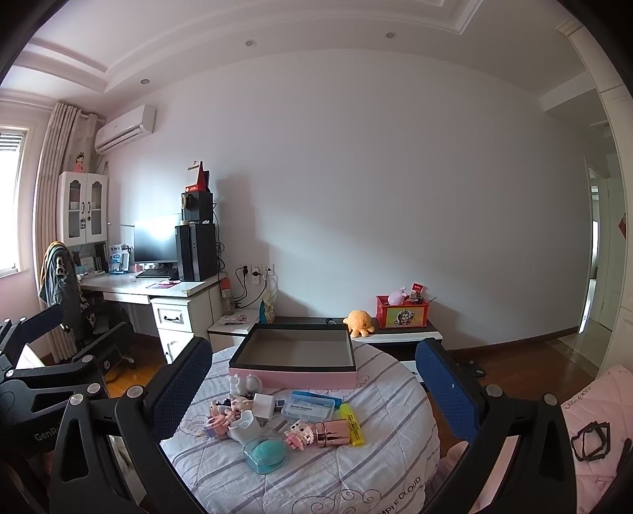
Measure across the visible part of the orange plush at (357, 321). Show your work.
Actual size ≈ 17.9 cm
Edge pixels: (351, 311), (367, 336)
Apparent size = √((367 − 351)² + (336 − 311)²) = 30 px
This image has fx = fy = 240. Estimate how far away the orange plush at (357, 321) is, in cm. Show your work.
Depth = focal length × actual size ÷ apparent size = 240 × 17.9 ÷ 30 = 143.2 cm
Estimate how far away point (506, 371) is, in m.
1.326
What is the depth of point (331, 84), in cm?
145.4
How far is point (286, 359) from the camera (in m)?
0.600
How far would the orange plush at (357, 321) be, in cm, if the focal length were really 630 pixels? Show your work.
Depth = focal length × actual size ÷ apparent size = 630 × 17.9 ÷ 30 = 375.9 cm
